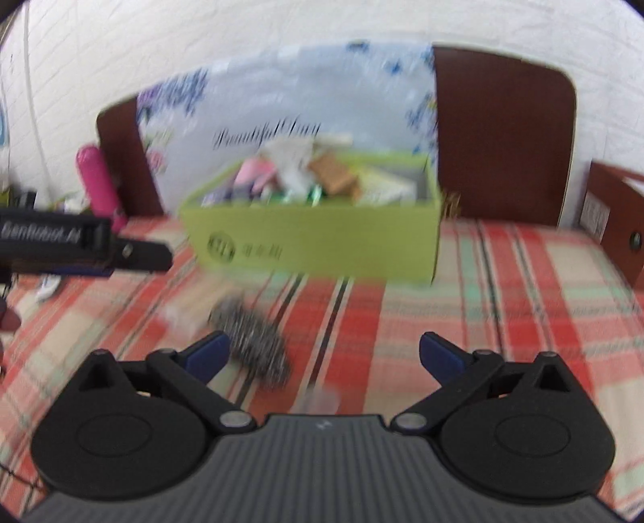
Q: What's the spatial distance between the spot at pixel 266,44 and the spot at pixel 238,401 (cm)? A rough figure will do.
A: roughly 44 cm
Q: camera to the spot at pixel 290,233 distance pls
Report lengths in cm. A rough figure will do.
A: roughly 29 cm
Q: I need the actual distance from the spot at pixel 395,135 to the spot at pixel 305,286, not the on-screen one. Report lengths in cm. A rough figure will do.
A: roughly 23 cm
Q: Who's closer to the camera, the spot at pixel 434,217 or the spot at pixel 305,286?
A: the spot at pixel 434,217
